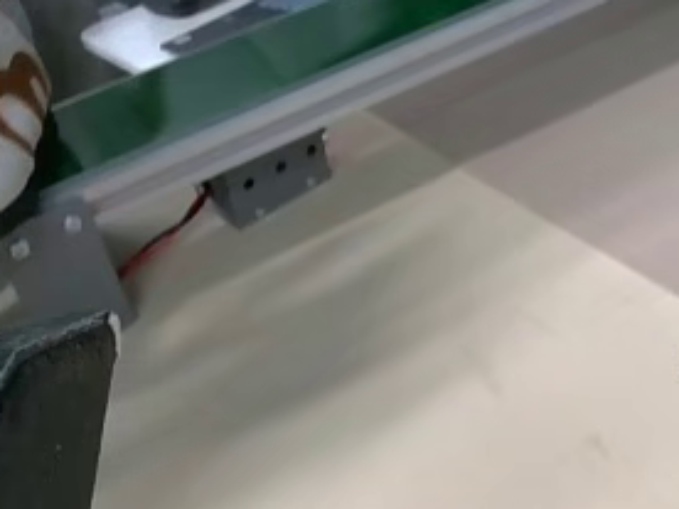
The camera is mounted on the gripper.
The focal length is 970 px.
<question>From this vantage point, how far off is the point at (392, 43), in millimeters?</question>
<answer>About 466 mm from the camera.</answer>
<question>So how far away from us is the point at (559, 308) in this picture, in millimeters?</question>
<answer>About 377 mm.</answer>
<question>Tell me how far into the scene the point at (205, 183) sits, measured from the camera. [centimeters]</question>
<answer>The camera is 47.0 cm from the point at (205, 183).</answer>
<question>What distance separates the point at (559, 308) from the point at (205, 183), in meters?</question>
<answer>0.184 m or so.</answer>
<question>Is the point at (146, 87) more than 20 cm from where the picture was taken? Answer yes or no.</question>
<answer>Yes.</answer>
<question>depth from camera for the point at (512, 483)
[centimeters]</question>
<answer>The depth is 30.8 cm.</answer>
